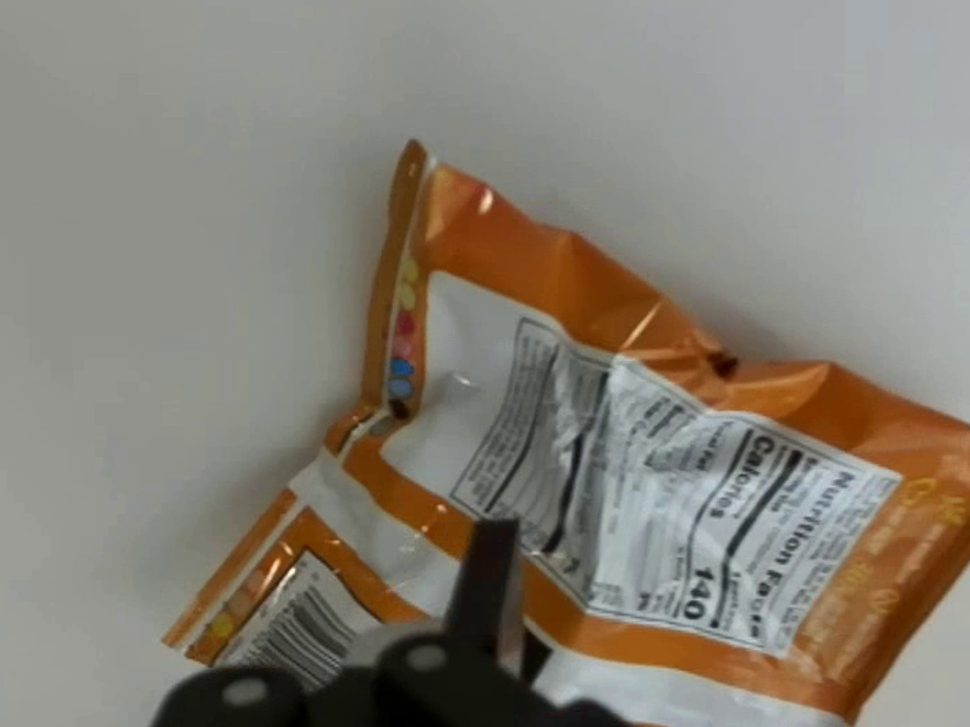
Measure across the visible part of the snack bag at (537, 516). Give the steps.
Actual size ~ 14.3 cm
Endpoints: (341, 418), (873, 684)
Apparent size = sqrt((873 - 341)**2 + (684 - 418)**2) = 595 px
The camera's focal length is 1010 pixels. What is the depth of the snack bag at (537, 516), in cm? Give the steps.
Distance = focal length * actual size / apparent size = 1010 * 14.3 / 595 = 24.3 cm
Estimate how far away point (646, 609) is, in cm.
21.9
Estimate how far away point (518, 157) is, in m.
0.22
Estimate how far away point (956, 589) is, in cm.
26.1
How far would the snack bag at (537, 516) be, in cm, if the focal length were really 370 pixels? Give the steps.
Distance = focal length * actual size / apparent size = 370 * 14.3 / 595 = 8.9 cm
